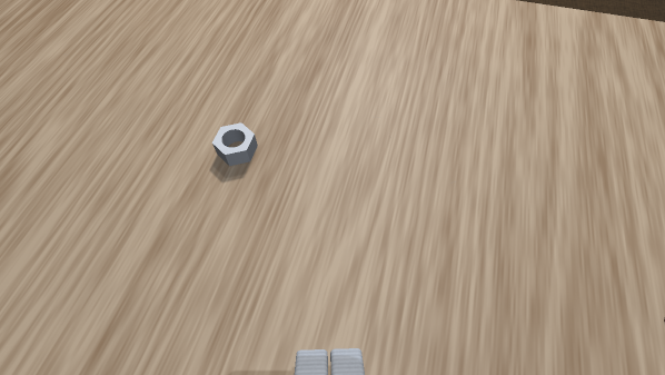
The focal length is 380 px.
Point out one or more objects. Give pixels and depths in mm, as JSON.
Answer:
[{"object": "nut", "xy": [232, 137], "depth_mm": 278}]

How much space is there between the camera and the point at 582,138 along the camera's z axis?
11.07 inches

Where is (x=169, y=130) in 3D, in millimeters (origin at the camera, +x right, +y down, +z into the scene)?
(-123, -43, 289)

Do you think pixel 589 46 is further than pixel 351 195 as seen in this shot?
Yes

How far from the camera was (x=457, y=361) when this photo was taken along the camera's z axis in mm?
203

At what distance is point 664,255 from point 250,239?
25.4cm

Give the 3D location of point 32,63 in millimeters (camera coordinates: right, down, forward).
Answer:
(-258, -106, 330)

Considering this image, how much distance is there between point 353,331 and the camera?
211mm

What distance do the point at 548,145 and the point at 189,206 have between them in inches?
10.11

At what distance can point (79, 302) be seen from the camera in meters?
0.221

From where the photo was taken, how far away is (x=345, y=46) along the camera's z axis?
1.111 ft

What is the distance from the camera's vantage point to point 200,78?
319mm

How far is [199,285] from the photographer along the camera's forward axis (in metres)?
0.226

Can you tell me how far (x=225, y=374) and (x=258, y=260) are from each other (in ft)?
0.208

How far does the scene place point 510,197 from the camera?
25.5 cm

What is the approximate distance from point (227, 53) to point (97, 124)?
11.9 cm

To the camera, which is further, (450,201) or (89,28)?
(89,28)

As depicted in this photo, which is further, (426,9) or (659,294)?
(426,9)
